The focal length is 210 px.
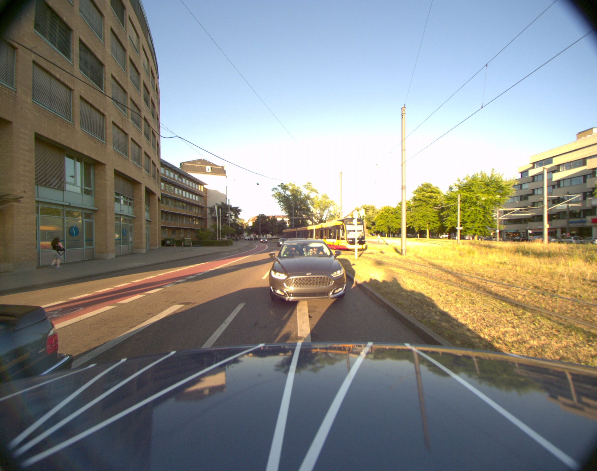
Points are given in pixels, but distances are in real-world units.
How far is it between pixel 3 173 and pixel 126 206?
31.9 feet

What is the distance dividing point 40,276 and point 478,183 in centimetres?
6373

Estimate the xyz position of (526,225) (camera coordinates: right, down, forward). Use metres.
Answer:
(75.71, -4.05, 70.00)

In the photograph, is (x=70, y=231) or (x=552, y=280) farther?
(x=70, y=231)

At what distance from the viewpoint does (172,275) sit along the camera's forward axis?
998cm

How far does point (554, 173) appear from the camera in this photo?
173ft

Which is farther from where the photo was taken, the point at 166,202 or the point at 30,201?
the point at 166,202

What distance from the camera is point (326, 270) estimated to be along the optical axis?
15.9 feet

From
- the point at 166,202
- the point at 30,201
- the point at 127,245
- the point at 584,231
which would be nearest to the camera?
the point at 30,201

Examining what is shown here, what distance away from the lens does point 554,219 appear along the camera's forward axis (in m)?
53.1

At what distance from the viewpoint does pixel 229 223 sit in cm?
5415

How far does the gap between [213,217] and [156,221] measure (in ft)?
118

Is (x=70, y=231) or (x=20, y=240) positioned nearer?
(x=20, y=240)

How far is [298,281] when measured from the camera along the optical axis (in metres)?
4.45

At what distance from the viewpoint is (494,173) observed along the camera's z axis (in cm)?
4513

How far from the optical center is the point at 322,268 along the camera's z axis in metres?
4.92

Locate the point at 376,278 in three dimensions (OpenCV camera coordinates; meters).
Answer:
(2.83, 1.50, 7.68)

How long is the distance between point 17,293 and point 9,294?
7.8 inches

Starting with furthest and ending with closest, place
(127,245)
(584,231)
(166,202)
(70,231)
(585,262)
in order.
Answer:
(584,231) > (166,202) > (127,245) > (70,231) > (585,262)

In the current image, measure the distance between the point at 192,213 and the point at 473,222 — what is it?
217 ft

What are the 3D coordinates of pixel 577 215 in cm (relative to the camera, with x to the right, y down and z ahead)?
(6999, -558, 5276)

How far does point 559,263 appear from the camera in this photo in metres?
9.87

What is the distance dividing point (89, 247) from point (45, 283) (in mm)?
7938
